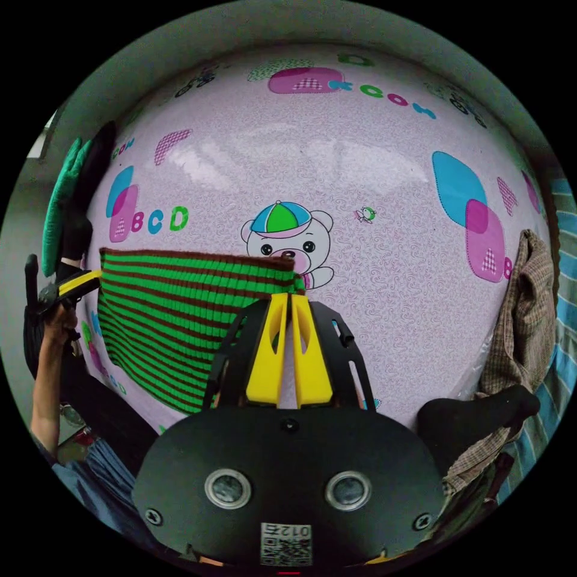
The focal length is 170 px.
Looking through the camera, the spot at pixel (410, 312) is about 15.4 cm away.
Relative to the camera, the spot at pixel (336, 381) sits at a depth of 6.4 cm.
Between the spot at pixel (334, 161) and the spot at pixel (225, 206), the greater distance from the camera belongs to the spot at pixel (225, 206).
